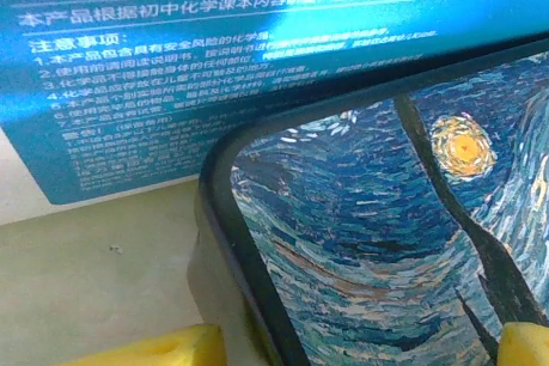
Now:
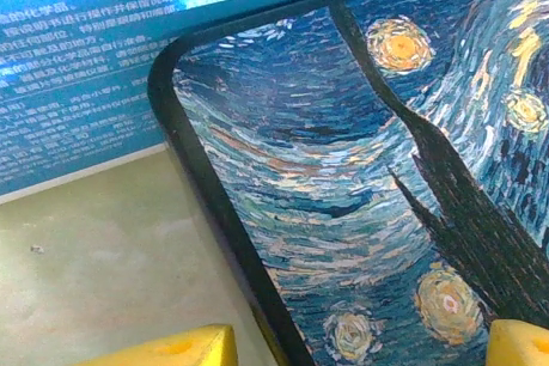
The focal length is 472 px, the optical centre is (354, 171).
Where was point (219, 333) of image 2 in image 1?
on the gripper
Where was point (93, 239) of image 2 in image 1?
[177, 239]
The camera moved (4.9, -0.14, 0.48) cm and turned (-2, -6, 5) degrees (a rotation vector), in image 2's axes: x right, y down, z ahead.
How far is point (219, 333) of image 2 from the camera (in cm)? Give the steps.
Same point in image 1: it moves with the camera, so can't triangulate
Estimated depth ≈ 8.5 cm
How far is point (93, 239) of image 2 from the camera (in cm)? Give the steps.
Same point in image 1: (177, 239)
Lens distortion: small
Without the rotation = (177, 239) rotated by (2, 6, -5) degrees = (238, 233)
Shift in x = 238 − 93 = 145 px
Pixels from centre = 238 − 354 = -116 px
Depth = (focal length × move right − pixels from centre × move ahead) / shift = (472 × 4.9 − (-116) × 0.48) / 145 = (2312.8 − (-55.68)) / 145 = 2368.48 / 145 = 16.3 cm
